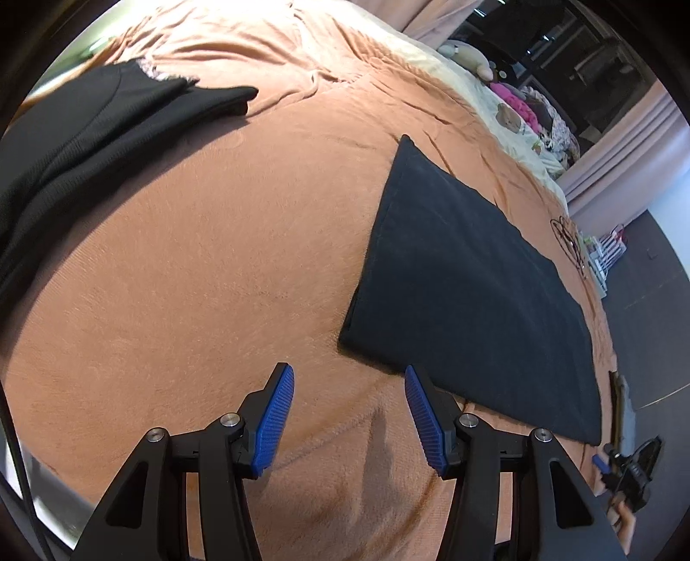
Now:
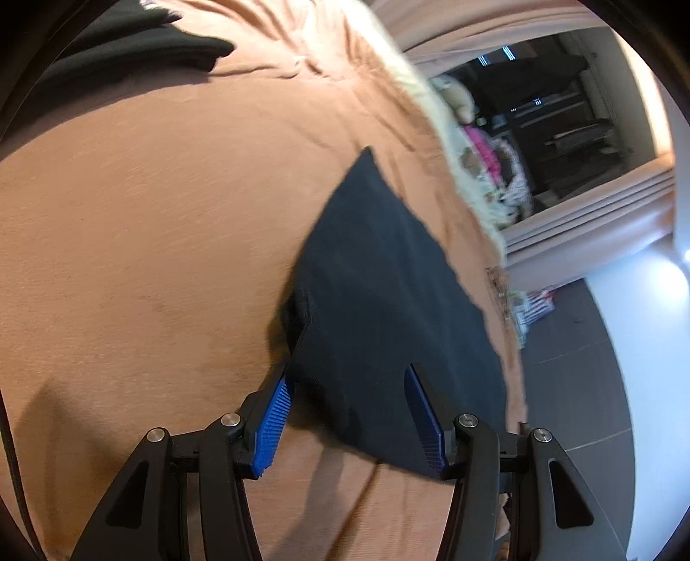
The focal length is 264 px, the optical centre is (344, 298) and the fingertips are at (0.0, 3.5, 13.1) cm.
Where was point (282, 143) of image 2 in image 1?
[329, 155]
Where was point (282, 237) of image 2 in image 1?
[353, 231]
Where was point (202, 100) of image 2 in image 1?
[251, 140]
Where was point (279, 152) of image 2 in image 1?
[330, 164]
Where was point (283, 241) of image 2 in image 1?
[355, 234]
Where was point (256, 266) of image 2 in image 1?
[338, 257]
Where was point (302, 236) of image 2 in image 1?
[370, 226]
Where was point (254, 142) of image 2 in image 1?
[303, 163]
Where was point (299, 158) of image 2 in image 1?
[348, 164]
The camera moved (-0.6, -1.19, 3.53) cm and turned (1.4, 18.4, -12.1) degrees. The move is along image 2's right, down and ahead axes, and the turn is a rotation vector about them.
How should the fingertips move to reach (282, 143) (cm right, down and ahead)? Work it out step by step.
Same point in image 1: (329, 155)
Lens distortion: too large to triangulate
Depth by eye ≈ 19.7 cm
Right of the camera ≈ -5.4 cm
Down from the camera ≈ -13.5 cm
From the fingertips = (right, down, depth) - fingertips = (-5.4, -13.5, 19.7) - (0.0, 3.5, 13.1) = (-5.4, -17.0, 6.6) cm
If I closed now, would that point be between the fingertips? no
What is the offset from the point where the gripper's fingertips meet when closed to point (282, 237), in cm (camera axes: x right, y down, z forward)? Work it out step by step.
Same point in image 1: (353, 231)
Lens distortion: small
Corrected for the turn = (353, 231) rotated by (-1.4, -18.4, 12.1) degrees = (281, 230)
Parallax in y = 230 - 237 = -7 px, too small to triangulate
Depth by eye ≈ 16.2 cm
Right of the camera ≈ -4.0 cm
Down from the camera ≈ -3.9 cm
From the fingertips = (right, down, depth) - fingertips = (-4.0, -3.9, 16.2) - (0.0, 3.5, 13.1) = (-4.0, -7.4, 3.1) cm
If I closed now, would that point be between the fingertips? no
